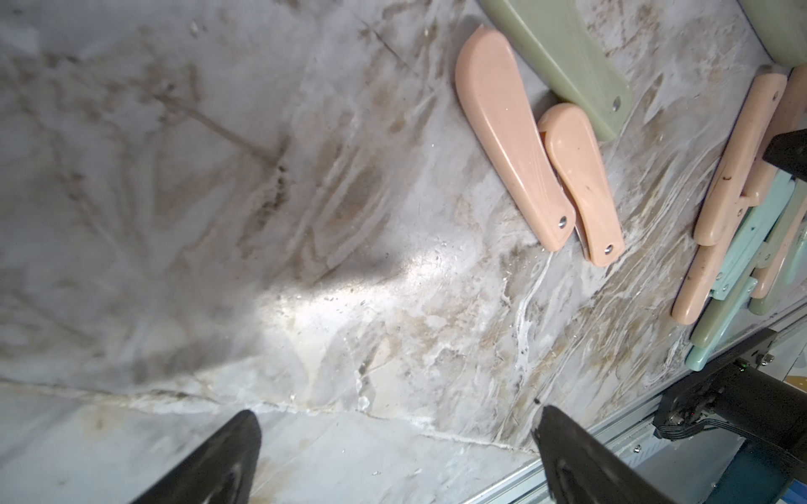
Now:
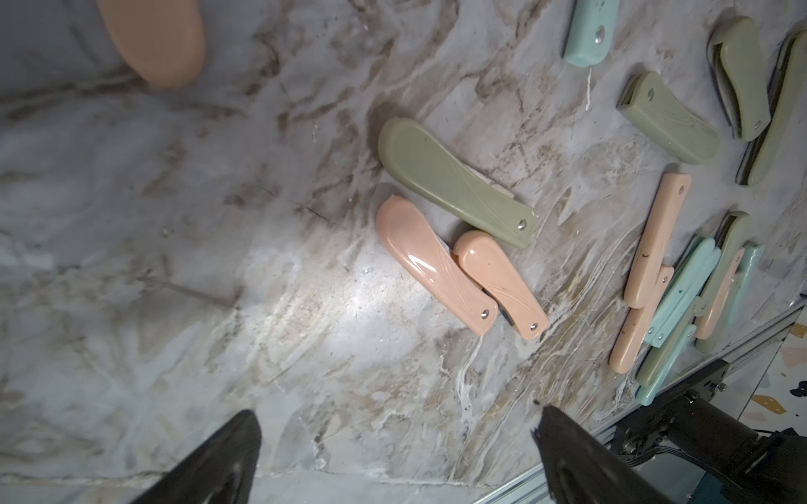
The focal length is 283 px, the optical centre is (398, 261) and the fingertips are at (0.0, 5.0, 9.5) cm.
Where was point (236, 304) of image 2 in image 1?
[280, 162]
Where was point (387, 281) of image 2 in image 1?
[457, 164]
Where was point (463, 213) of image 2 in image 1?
[558, 72]
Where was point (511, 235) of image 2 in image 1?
[602, 119]
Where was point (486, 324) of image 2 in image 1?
[562, 238]
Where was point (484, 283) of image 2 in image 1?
[569, 176]
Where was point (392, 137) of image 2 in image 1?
out of view
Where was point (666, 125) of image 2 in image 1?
[777, 0]
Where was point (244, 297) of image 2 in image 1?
[291, 153]
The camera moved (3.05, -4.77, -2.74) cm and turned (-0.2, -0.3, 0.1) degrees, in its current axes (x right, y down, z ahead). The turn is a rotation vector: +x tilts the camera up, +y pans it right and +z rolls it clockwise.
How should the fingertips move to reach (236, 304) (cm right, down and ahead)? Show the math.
Match in image 1: (280, 162)
Lens distortion: small
Without the rotation = (280, 162) rotated by (0.2, 0.3, -0.1) degrees = (281, 161)
Parallax in y = 161 - 304 = -143 px
Pixels from centre = 161 - 261 = -100 px
Depth = (focal length * move down - pixels from centre * move ahead) / parallax = (283 * (-4.77) - (-100) * (-2.74)) / (-143) = (-1349.91 - 274) / (-143) = -1623.91 / (-143) = 11.4 cm
Right of the camera = (x - centre x) * depth / focal length = (236 - 398) * 11.4 / 283 = -6.5 cm
Down from the camera = (y - centre y) * depth / focal length = (304 - 261) * 11.4 / 283 = 1.7 cm
From the fingertips = (right, down, depth) - fingertips = (-6.5, 1.7, 11.4) - (0.0, 5.0, 9.5) = (-6.5, -3.3, 1.9) cm
Would the fingertips close on that exact spot? no
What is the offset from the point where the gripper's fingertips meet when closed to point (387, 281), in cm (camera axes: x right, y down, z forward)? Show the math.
Match in image 1: (457, 164)
Lens distortion: small
Without the rotation = (457, 164) rotated by (0.2, 0.3, -0.1) degrees = (458, 163)
Parallax in y = 163 - 281 = -118 px
Pixels from centre = 163 - 261 = -98 px
Depth = (focal length * move down - pixels from centre * move ahead) / parallax = (283 * (-4.77) - (-98) * (-2.74)) / (-118) = (-1349.91 - 268.52) / (-118) = -1618.43 / (-118) = 13.7 cm
Right of the camera = (x - centre x) * depth / focal length = (387 - 398) * 13.7 / 283 = -0.5 cm
Down from the camera = (y - centre y) * depth / focal length = (281 - 261) * 13.7 / 283 = 1.0 cm
From the fingertips = (right, down, depth) - fingertips = (-0.5, 1.0, 13.7) - (0.0, 5.0, 9.5) = (-0.5, -4.0, 4.2) cm
Would the fingertips close on that exact spot? no
